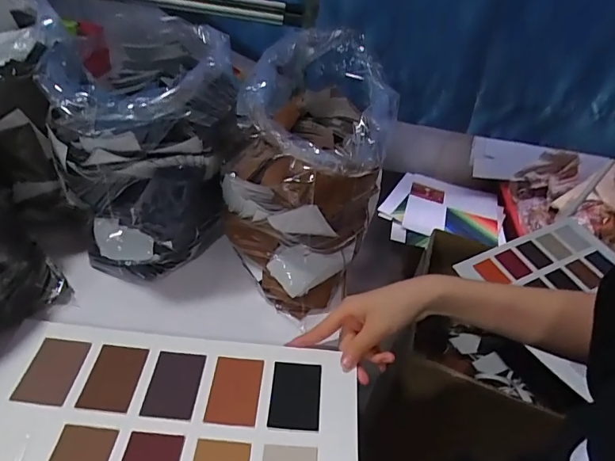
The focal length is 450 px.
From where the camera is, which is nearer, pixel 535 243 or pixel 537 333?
pixel 537 333

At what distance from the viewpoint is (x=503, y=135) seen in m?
1.43

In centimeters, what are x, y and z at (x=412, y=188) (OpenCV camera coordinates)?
(41.8, -16.9, 177.3)

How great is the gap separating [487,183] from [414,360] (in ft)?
4.12

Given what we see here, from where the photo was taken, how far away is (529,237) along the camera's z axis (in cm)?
98.6

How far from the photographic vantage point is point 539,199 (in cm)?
165.7

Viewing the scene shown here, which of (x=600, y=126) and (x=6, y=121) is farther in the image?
(x=600, y=126)

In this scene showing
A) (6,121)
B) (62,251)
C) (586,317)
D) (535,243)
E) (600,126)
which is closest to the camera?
(586,317)

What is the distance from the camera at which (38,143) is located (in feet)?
1.66

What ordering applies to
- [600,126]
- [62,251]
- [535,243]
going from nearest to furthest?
[62,251]
[535,243]
[600,126]

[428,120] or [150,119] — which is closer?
[150,119]

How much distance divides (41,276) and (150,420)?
0.699ft

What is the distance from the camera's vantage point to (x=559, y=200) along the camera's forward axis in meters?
1.58

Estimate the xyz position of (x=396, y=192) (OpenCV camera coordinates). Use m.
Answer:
(0.345, -0.149, 1.721)

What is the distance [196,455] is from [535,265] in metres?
0.82

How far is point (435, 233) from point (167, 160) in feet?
2.22

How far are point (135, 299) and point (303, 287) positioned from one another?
20.1 cm

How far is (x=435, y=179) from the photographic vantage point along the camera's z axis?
186.0 cm

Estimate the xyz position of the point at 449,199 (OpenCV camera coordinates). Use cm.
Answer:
(55.6, -12.2, 174.1)

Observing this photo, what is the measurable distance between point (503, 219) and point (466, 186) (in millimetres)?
212

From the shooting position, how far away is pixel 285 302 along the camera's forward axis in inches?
20.25

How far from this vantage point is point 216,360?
0.46 metres

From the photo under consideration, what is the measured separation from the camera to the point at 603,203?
1.56 m
